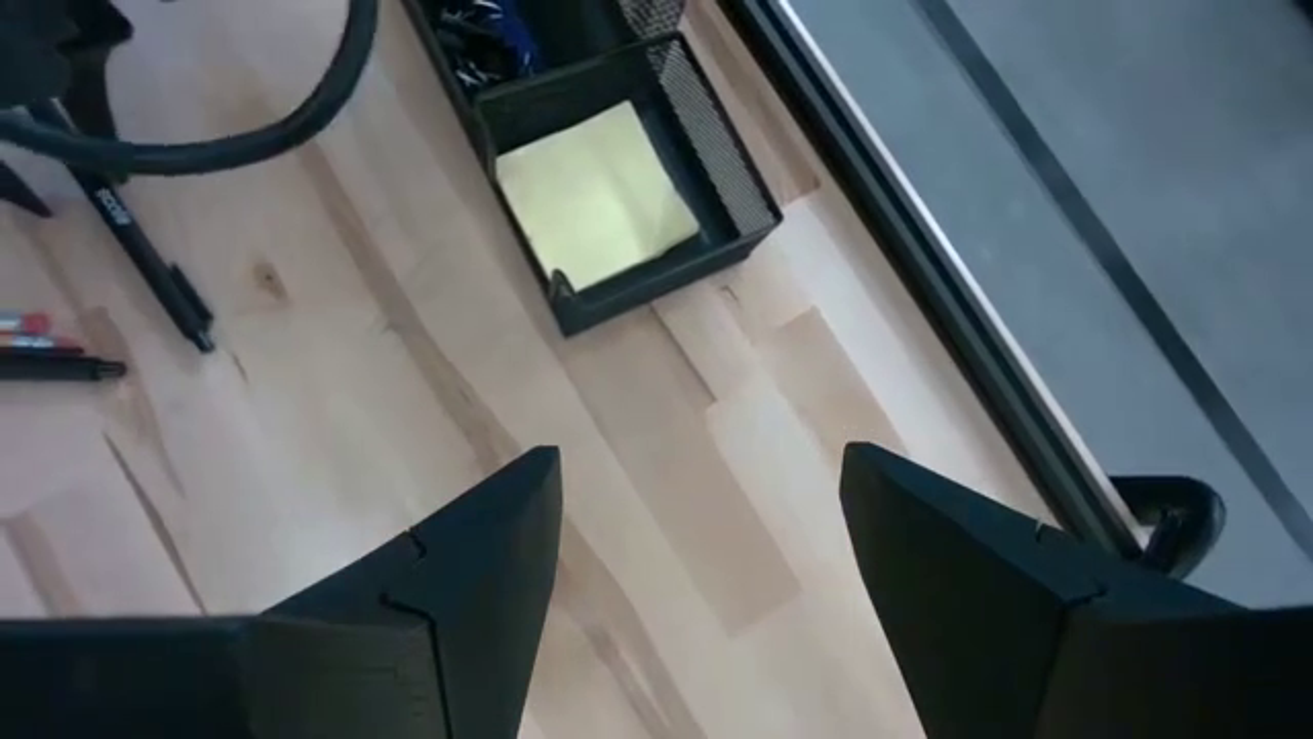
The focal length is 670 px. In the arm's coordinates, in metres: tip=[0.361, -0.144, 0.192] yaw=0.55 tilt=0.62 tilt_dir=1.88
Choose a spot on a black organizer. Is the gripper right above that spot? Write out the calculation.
Black organizer: at (618, 58)
Spot straight below the gripper: (604, 517)
Gap right in the picture: about 0.000 m
Gap up in the picture: about 0.220 m
Picture right, in the arm's axes = (cos(yaw), sin(yaw)) = (cos(0.55), sin(0.55)) = (0.853, 0.523)
Picture up, in the arm's axes = (-sin(yaw), cos(yaw)) = (-0.523, 0.853)
Move = gap right * picture right + gap up * picture up = 0.000 * (0.853, 0.523) + 0.220 * (-0.523, 0.853) = (-0.115, 0.188) m
New position = tip + move = (0.361, -0.144) + (-0.115, 0.188) = (0.246, 0.044) m
Length of the move = sqrt((-0.115)^2 + 0.188^2) = 0.220 m
Lined up (within 0.02 m)? 0.220 >= 0.02, so no
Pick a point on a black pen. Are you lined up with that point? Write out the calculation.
Black pen: at (44, 366)
Spot straight below the gripper: (604, 517)
Gap right in the picture: about -0.228 m
Gap up in the picture: about 0.057 m
Picture right, in the arm's axes = (cos(yaw), sin(yaw)) = (cos(0.55), sin(0.55)) = (0.853, 0.523)
Picture up, in the arm's axes = (-sin(yaw), cos(yaw)) = (-0.523, 0.853)
Move = gap right * picture right + gap up * picture up = -0.228 * (0.853, 0.523) + 0.057 * (-0.523, 0.853) = (-0.224, -0.071) m
New position = tip + move = (0.361, -0.144) + (-0.224, -0.071) = (0.137, -0.215) m
Length of the move = sqrt((-0.224)^2 + (-0.071)^2) = 0.235 m
Lined up (within 0.02 m)? 0.235 >= 0.02, so no
